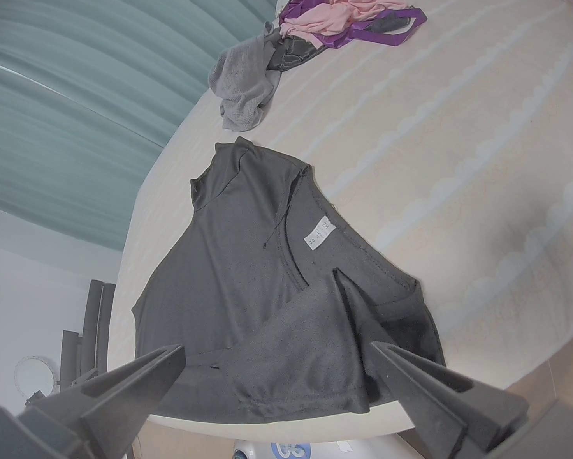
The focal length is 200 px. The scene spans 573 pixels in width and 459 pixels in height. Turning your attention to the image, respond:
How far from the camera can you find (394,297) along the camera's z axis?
5.25 inches

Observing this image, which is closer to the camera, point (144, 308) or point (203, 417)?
point (203, 417)

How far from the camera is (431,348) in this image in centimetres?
10.4

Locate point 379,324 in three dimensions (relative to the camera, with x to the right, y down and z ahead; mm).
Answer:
(68, 66, 129)

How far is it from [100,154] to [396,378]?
7.290 ft

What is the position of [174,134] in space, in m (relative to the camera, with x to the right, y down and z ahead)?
(-0.720, -0.640, 1.155)

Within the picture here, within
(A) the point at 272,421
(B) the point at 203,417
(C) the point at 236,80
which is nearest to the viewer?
(A) the point at 272,421

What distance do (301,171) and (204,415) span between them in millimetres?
345

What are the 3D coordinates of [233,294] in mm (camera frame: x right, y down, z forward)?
(-66, 81, 236)

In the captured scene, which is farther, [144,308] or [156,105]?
[156,105]

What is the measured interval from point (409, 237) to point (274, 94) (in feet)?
1.292

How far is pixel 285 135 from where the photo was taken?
0.301m

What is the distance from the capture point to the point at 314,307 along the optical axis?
159 millimetres

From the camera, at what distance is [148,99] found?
3.869 feet

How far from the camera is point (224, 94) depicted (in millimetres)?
353

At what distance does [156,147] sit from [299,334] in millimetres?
1913

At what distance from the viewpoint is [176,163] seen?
72.0 cm

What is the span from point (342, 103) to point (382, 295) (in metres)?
0.245

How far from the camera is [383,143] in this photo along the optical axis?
0.190 m

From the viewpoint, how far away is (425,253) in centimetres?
13.5

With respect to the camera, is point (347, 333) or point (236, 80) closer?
point (347, 333)

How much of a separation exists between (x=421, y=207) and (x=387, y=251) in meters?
0.046

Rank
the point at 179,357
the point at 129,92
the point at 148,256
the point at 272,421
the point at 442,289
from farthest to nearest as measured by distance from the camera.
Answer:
the point at 129,92 > the point at 148,256 > the point at 272,421 > the point at 442,289 > the point at 179,357
